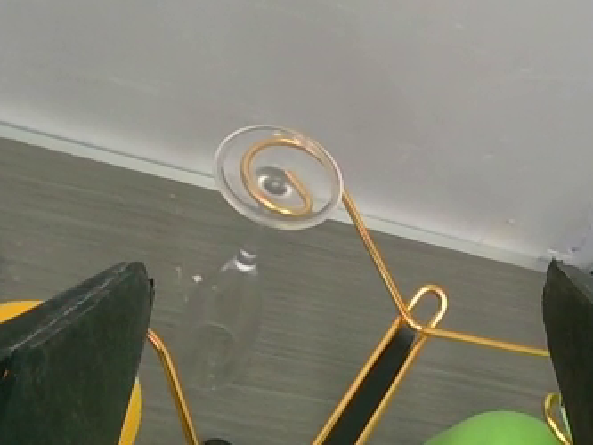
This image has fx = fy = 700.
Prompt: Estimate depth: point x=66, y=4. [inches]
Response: 23.7

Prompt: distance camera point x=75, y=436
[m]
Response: 0.115

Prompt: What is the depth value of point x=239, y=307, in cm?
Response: 65.3

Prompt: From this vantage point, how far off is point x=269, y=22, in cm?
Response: 58.8

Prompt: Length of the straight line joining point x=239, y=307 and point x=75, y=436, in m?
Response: 0.540

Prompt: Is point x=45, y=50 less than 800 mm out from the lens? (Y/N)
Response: Y

